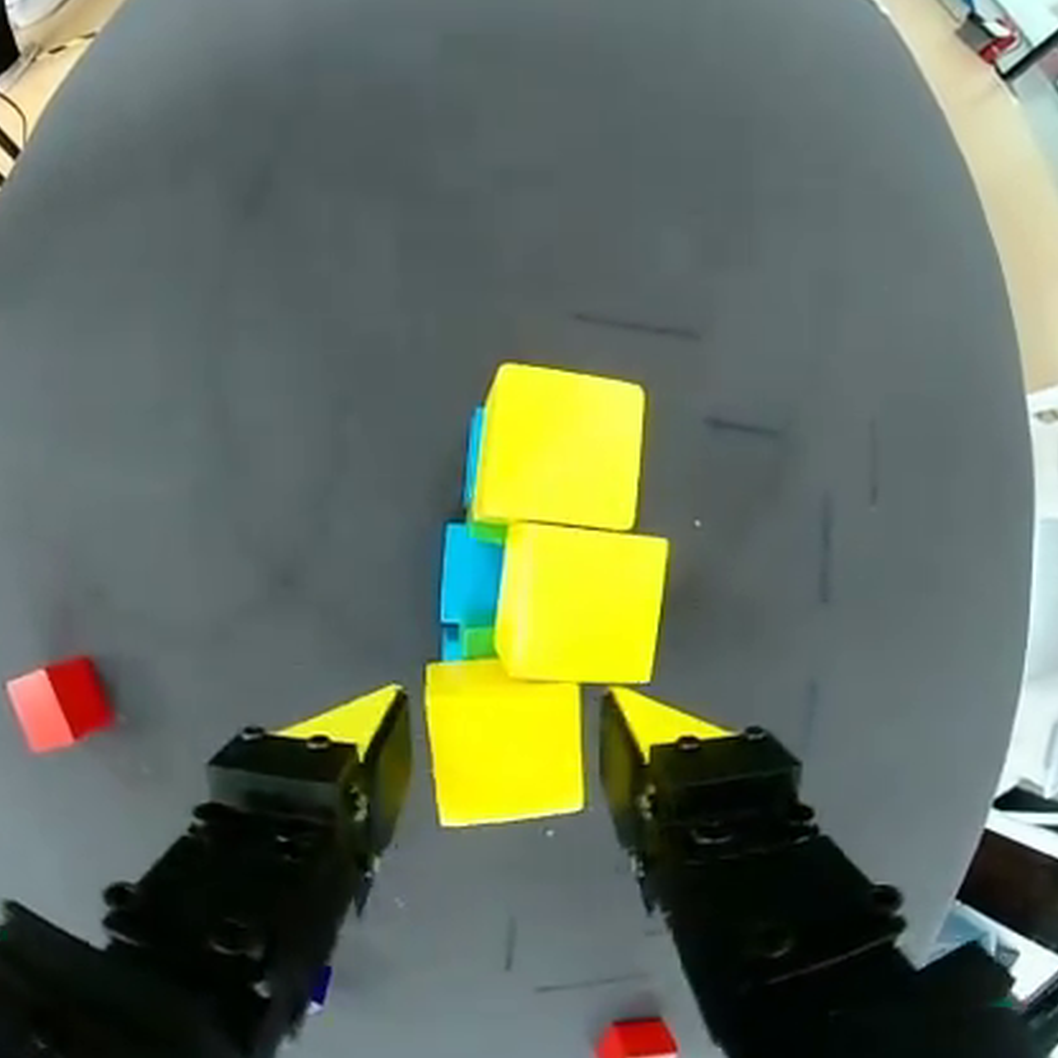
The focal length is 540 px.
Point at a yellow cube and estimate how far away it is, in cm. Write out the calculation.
Pixel: (562, 442)
Endpoints: (479, 441), (642, 456)
Apparent size = sqrt((642 - 479)**2 + (456 - 441)**2) = 164 px
Real size ~ 3.2 cm
Depth = focal length * real size / apparent size = 540 * 3.2 / 164 = 10.5 cm
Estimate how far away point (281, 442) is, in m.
0.181
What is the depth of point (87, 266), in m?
0.172
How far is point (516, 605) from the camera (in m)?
0.102
